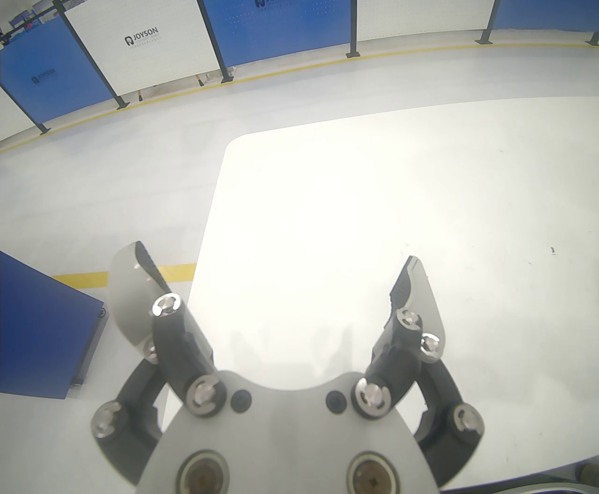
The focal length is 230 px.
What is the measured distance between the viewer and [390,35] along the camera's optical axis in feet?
7.42

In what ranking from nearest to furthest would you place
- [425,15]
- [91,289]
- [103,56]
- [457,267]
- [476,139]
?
1. [457,267]
2. [476,139]
3. [91,289]
4. [425,15]
5. [103,56]

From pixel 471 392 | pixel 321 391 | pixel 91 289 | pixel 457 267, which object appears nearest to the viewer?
pixel 321 391

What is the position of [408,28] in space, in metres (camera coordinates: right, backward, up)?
(1.243, -2.183, 2.303)

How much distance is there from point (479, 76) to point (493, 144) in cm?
232.6

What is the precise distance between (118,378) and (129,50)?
341.6 cm

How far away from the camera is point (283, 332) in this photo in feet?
0.87

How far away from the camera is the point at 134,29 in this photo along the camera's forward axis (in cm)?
221.7

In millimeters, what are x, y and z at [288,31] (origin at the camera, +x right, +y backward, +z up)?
(-37, -2323, 2348)

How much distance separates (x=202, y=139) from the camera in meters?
2.02

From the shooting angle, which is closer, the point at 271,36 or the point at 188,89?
the point at 271,36

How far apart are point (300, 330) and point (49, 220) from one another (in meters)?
2.52

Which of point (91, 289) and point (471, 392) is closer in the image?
point (471, 392)

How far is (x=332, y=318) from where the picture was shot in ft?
0.87

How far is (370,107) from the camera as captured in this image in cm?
182.1

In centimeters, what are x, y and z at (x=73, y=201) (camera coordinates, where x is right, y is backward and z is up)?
(-187.8, -181.9, 38.2)

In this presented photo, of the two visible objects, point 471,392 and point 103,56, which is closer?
point 471,392

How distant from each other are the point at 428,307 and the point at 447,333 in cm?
19.4

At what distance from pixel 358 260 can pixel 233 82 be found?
10.797 feet

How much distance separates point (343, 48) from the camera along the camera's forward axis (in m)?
2.51

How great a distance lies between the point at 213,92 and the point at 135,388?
10.980ft

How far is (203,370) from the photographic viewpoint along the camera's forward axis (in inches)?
2.75

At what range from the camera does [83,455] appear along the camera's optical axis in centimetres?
83.1
